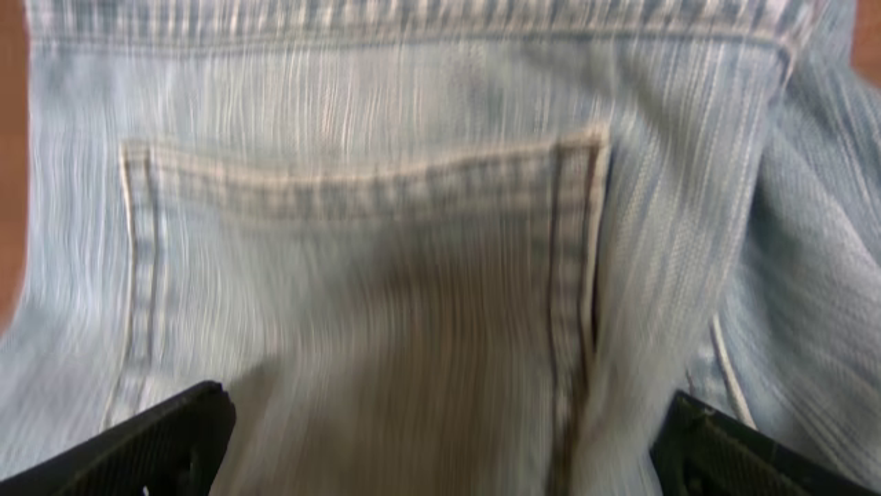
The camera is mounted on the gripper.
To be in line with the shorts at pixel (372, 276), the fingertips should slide 15 mm left.
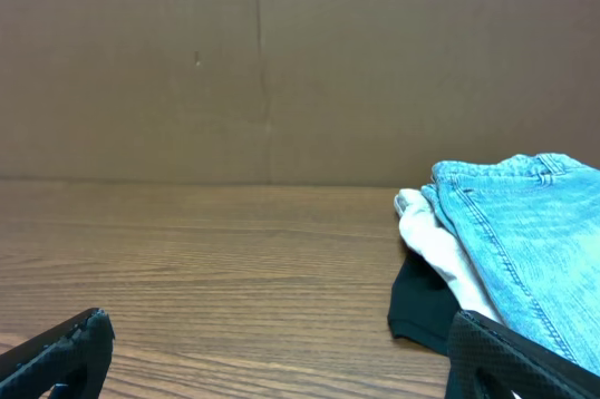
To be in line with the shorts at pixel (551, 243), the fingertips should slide 241 mm right.
